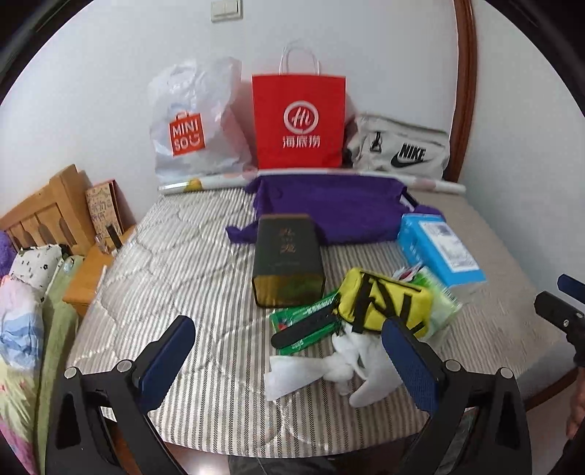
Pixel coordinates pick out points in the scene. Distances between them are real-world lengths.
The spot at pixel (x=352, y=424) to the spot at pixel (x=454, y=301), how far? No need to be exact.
The distance of the spot at pixel (x=352, y=424) from the spot at pixel (x=454, y=301) is about 0.18 metres.

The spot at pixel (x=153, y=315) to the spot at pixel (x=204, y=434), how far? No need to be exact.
The distance of the spot at pixel (x=153, y=315) from the spot at pixel (x=204, y=434) is about 0.17 metres.

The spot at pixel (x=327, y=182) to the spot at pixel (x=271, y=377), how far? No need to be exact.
The distance of the spot at pixel (x=327, y=182) from the spot at pixel (x=271, y=377) is about 0.43 metres.

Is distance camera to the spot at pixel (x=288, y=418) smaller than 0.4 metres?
yes

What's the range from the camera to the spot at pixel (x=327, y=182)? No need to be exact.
In camera coordinates, the spot at pixel (x=327, y=182) has a depth of 0.50 metres.

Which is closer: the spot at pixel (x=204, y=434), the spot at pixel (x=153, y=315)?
Looking at the spot at pixel (x=204, y=434) and the spot at pixel (x=153, y=315), the camera sits closer to the spot at pixel (x=204, y=434).

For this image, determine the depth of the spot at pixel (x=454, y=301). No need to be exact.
The camera's distance to the spot at pixel (x=454, y=301) comes out to 0.21 metres.

